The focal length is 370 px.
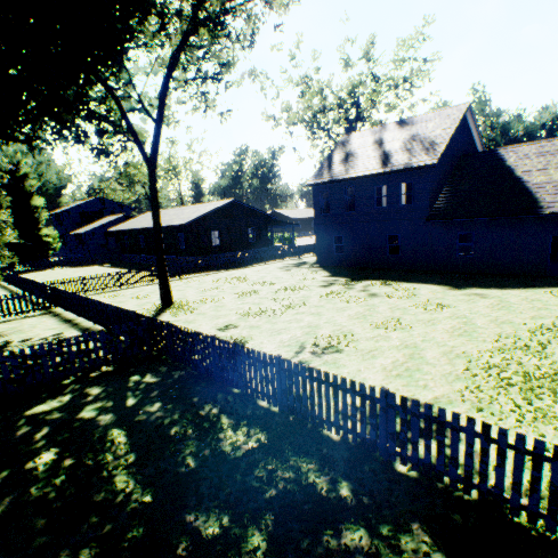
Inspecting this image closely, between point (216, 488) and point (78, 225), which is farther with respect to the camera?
point (78, 225)

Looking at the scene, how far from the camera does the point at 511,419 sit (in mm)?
6944

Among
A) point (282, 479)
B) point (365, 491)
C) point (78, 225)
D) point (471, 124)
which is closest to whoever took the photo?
point (365, 491)

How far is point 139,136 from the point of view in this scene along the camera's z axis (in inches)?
726

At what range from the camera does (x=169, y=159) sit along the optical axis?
73.3 meters

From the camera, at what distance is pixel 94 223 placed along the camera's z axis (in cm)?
5884

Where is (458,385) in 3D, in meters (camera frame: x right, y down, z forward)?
(4.23, 2.53, 8.49)

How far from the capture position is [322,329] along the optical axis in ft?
44.8

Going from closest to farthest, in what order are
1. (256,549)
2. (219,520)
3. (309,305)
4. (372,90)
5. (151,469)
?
(256,549), (219,520), (151,469), (309,305), (372,90)

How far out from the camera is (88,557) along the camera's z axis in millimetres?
4489

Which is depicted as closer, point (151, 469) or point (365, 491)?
point (365, 491)

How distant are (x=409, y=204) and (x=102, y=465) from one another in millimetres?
24512

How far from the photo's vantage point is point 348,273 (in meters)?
26.8

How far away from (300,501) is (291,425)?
207 cm

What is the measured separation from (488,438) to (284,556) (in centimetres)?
304

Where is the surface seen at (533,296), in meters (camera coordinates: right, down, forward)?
(11.37, 0.81, 16.35)

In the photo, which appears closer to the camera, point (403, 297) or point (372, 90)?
point (403, 297)

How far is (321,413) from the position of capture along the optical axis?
22.7 feet

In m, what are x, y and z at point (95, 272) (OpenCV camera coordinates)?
(-20.51, -0.65, 40.83)

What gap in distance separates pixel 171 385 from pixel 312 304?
9532mm

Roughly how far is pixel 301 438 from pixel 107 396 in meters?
5.40

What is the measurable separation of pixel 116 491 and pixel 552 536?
20.3 ft

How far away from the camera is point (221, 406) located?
8229 mm
